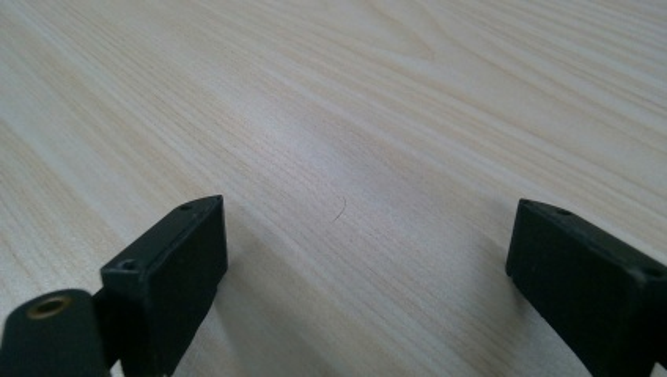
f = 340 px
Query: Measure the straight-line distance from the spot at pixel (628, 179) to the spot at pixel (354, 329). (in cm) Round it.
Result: 11 cm.
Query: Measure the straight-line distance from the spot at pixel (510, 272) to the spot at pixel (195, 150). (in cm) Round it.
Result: 11 cm.
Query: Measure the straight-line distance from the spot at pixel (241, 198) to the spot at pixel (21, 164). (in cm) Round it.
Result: 8 cm.
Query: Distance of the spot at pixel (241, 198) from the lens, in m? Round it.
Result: 0.11 m.
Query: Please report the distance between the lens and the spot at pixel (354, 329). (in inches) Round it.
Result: 4 in.
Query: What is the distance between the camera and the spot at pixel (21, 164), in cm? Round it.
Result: 12 cm.
